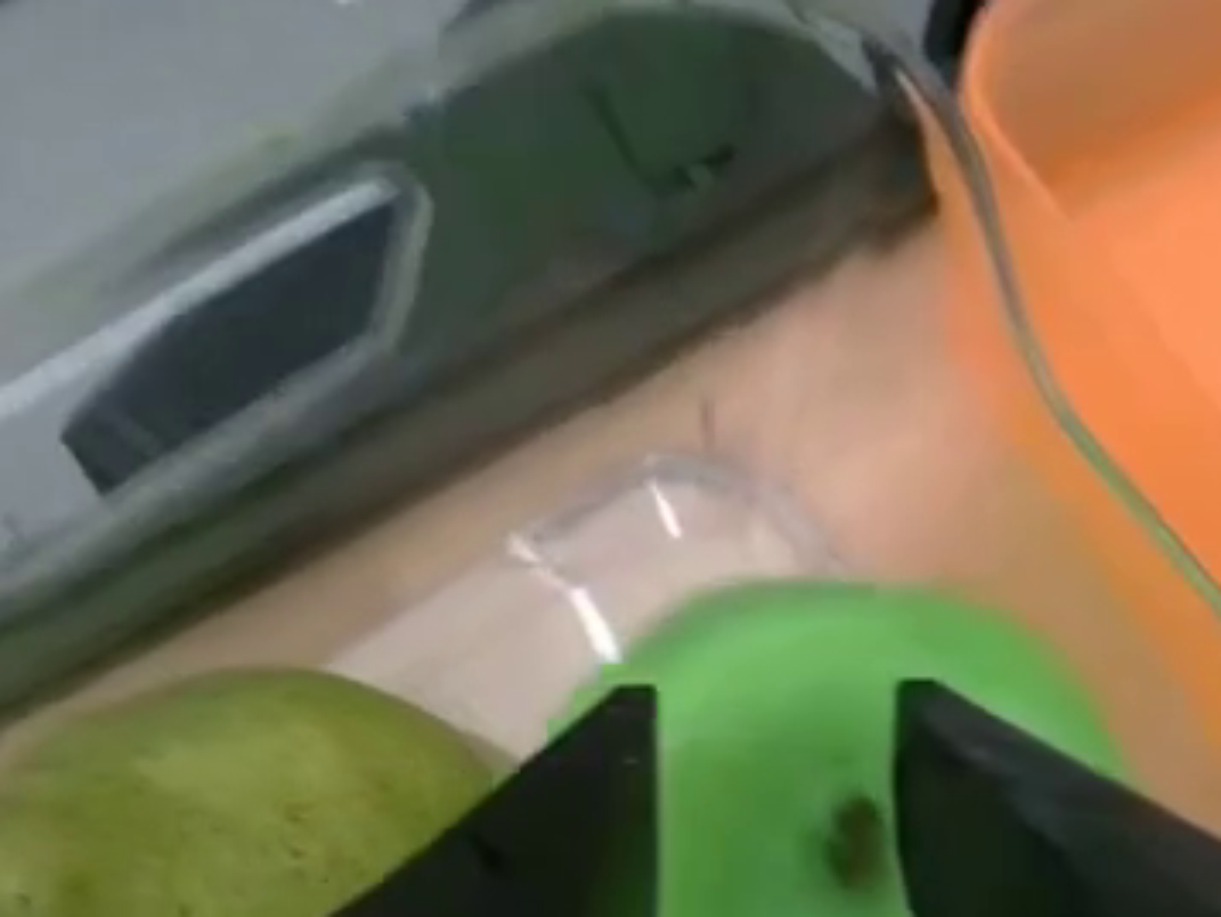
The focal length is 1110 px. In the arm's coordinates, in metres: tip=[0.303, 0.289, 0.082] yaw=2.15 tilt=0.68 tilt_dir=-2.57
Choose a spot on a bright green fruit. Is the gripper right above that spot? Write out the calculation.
Bright green fruit: pixel (757, 668)
Where the gripper would land: (763, 726)
Gap right in the picture ≈ -0.001 m
Gap up in the picture ≈ 0.006 m
Picture right, in the arm's axes = (cos(yaw), sin(yaw)) = (cos(2.15), sin(2.15)) = (-0.547, 0.837)
Picture up, in the arm's axes = (-sin(yaw), cos(yaw)) = (-0.837, -0.547)
Move = gap right × picture right + gap up × picture up = -0.001 × (-0.547, 0.837) + 0.006 × (-0.837, -0.547) = (-0.004, -0.004) m
Target = tip + move = (0.303, 0.289) + (-0.004, -0.004) = (0.299, 0.285) m
Length of the move = √((-0.004)² + (-0.004)²) = 0.006 m
Lined up (within 0.02 m)? 0.006 < 0.02, so yes
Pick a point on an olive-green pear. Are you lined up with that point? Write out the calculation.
Olive-green pear: pixel (148, 805)
Where the gripper would land: (763, 726)
Gap right in the picture ≈ -0.068 m
Gap up in the picture ≈ -0.008 m
Picture right, in the arm's axes = (cos(yaw), sin(yaw)) = (cos(2.15), sin(2.15)) = (-0.547, 0.837)
Picture up, in the arm's axes = (-sin(yaw), cos(yaw)) = (-0.837, -0.547)
Move = gap right × picture right + gap up × picture up = -0.068 × (-0.547, 0.837) + (-0.008) × (-0.837, -0.547) = (0.044, -0.053) m
Target = tip + move = (0.303, 0.289) + (0.044, -0.053) = (0.347, 0.236) m
Length of the move = √(0.044² + (-0.053)²) = 0.069 m
Lined up (within 0.02 m)? 0.069 ≥ 0.02, so no
